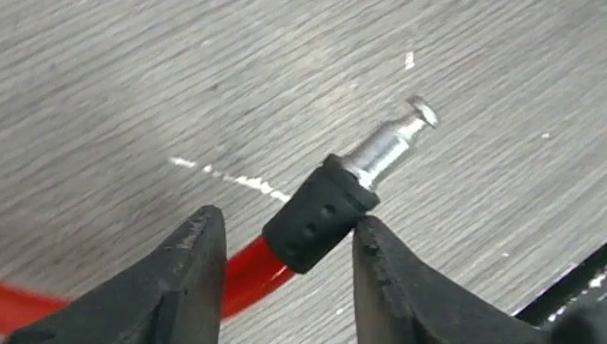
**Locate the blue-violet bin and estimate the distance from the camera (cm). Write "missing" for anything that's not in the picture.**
missing

